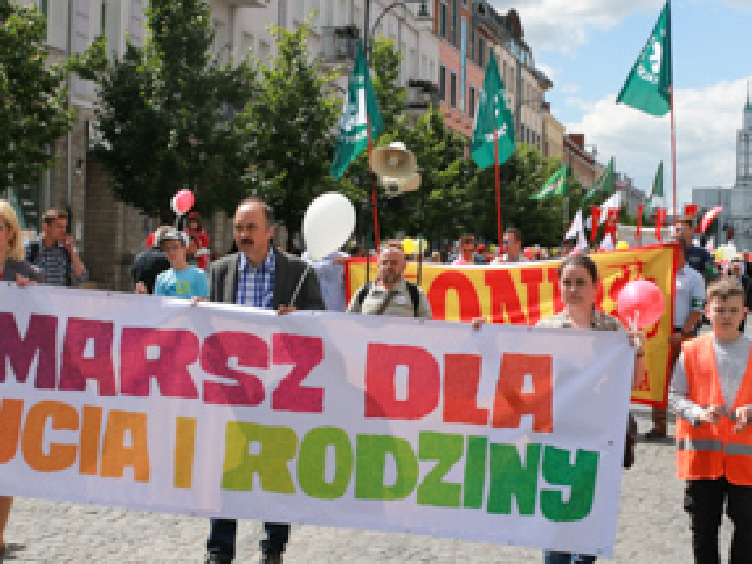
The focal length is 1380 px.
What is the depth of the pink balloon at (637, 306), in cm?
674.2
